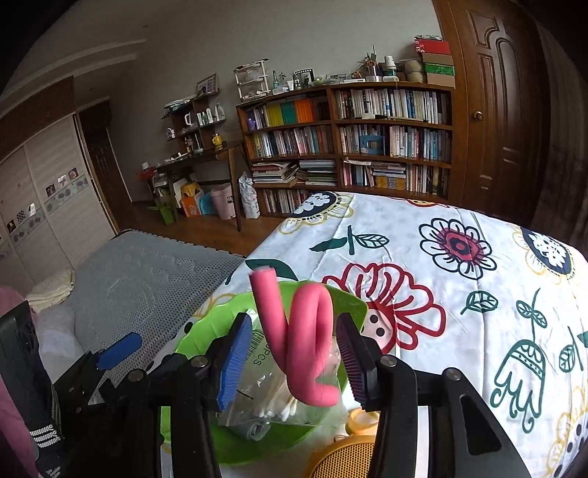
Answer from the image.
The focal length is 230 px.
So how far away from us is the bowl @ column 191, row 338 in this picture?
22.7 centimeters
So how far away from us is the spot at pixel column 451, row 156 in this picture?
107.9 centimeters
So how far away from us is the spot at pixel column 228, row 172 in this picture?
223.2 centimeters
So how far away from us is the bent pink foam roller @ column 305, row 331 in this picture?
10.0 centimeters
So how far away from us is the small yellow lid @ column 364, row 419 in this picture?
16.1 centimeters
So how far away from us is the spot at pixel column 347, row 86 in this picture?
110.7 centimeters
